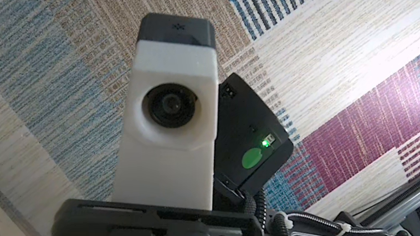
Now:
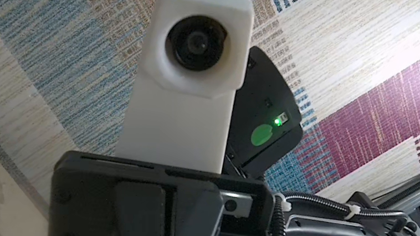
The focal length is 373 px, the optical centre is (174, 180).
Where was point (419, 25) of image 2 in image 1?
[389, 42]
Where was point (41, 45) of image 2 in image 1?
[30, 87]
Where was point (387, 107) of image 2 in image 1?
[367, 121]
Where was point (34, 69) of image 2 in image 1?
[25, 110]
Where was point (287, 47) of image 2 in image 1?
[265, 72]
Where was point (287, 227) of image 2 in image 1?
moved
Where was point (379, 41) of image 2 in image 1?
[352, 59]
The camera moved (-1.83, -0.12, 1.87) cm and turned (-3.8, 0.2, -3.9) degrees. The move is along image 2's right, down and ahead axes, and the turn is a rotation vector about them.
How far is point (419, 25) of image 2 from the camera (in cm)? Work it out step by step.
Same point in image 1: (389, 42)
Lens distortion: small, but non-square pixels can throw off triangulation
Depth ≈ 63.1 cm
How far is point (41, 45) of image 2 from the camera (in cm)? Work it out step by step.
Same point in image 1: (30, 87)
Lens distortion: small, but non-square pixels can throw off triangulation
Depth ≈ 59.7 cm
